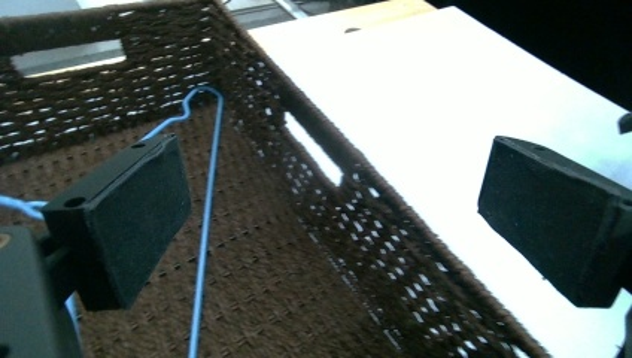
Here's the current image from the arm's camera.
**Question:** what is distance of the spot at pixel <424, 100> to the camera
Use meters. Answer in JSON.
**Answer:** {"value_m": 0.453}

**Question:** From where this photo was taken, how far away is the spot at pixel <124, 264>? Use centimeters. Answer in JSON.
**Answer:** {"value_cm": 6.7}

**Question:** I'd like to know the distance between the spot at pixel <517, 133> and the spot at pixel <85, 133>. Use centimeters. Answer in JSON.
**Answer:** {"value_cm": 52.4}

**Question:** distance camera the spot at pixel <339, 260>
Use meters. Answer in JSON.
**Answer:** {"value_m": 0.271}

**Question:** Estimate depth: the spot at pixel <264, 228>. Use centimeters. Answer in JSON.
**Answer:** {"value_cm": 29.1}

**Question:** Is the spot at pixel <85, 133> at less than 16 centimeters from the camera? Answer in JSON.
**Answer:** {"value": false}

